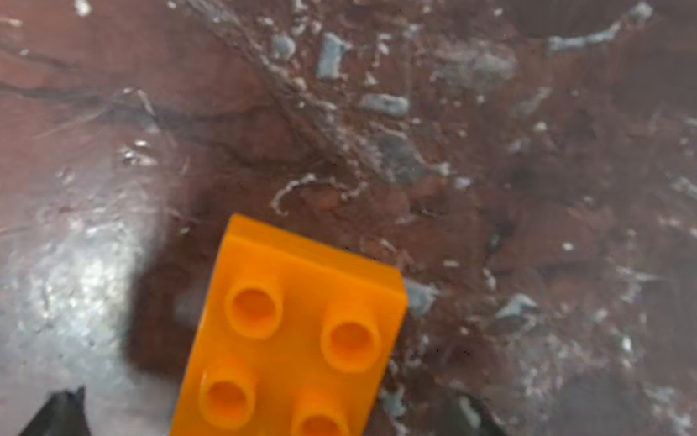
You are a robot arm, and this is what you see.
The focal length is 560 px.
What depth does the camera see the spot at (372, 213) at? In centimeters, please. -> It's roughly 10.4 centimeters from the lens.
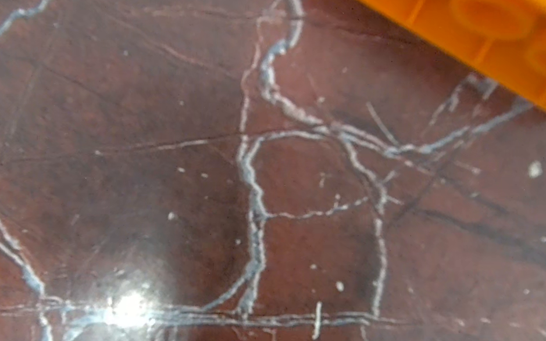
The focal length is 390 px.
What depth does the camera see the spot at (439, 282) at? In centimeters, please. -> It's roughly 9.7 centimeters from the lens.
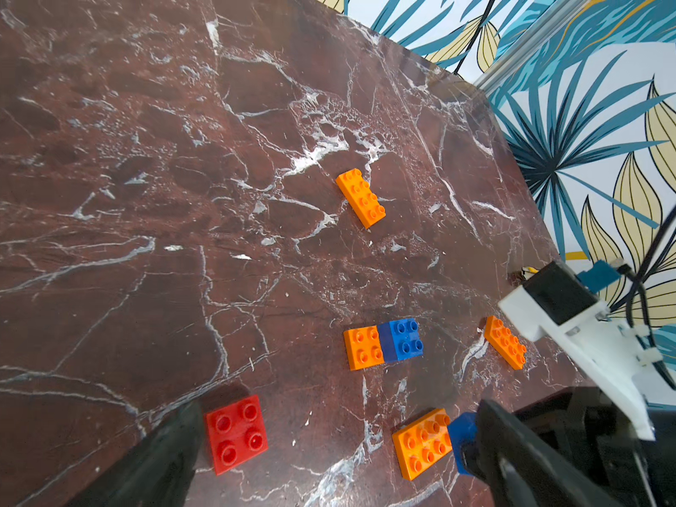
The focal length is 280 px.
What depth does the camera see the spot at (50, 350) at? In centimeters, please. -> It's roughly 15.9 centimeters from the lens.
